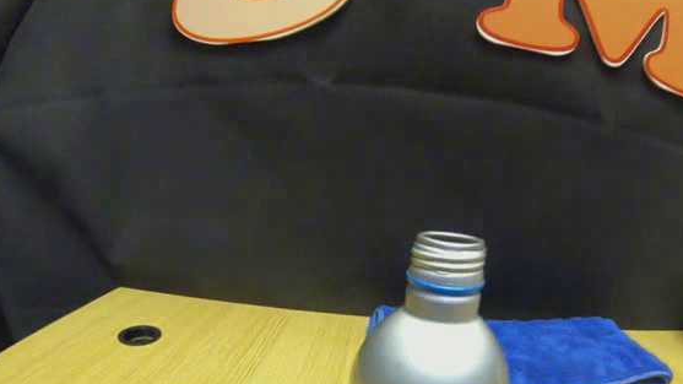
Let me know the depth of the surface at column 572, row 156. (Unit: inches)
about 15.0 inches
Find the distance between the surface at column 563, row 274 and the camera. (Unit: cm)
about 40.9 centimeters
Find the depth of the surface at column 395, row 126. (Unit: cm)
about 40.6 centimeters
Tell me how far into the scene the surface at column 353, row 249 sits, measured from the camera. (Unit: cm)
about 43.7 centimeters
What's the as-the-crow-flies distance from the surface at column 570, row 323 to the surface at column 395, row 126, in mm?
about 316 millimeters
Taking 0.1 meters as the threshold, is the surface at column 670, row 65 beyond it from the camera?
yes
